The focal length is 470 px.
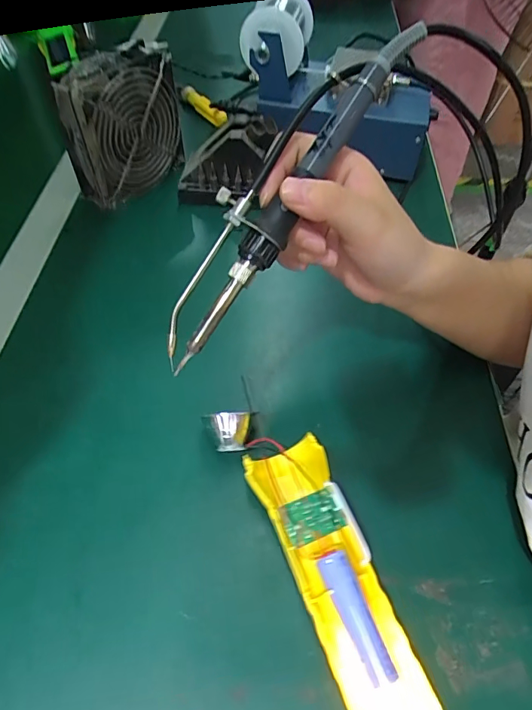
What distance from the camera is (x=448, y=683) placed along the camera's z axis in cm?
25.3

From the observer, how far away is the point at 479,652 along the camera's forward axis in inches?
10.33

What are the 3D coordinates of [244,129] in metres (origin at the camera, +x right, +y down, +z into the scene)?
(-0.021, -0.220, 0.453)

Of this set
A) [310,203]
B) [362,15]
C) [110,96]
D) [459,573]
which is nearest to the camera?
[310,203]

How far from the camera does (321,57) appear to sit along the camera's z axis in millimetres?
555

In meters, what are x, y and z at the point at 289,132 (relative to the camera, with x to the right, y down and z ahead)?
(0.012, -0.112, 0.235)

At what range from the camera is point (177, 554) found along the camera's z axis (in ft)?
0.97

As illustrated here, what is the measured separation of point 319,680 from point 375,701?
3.1 cm

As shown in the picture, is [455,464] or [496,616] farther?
[455,464]

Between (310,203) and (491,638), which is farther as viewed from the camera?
(491,638)

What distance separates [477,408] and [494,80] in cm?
95.1

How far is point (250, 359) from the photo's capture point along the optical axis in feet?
1.25

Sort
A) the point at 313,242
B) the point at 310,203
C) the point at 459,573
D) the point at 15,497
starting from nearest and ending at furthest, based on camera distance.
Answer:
the point at 310,203 < the point at 313,242 < the point at 459,573 < the point at 15,497

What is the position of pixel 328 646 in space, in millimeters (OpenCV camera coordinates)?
(34, 158, 253)

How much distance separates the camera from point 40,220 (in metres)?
0.47

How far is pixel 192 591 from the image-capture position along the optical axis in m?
0.28

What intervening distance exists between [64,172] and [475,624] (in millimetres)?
525

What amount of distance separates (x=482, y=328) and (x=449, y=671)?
0.21 meters

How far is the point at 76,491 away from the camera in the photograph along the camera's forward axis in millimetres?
315

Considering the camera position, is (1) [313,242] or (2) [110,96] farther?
(2) [110,96]

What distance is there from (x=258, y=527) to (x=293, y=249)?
0.18 m

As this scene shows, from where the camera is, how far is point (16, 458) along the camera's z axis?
0.33 metres

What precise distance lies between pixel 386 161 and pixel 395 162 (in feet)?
0.06
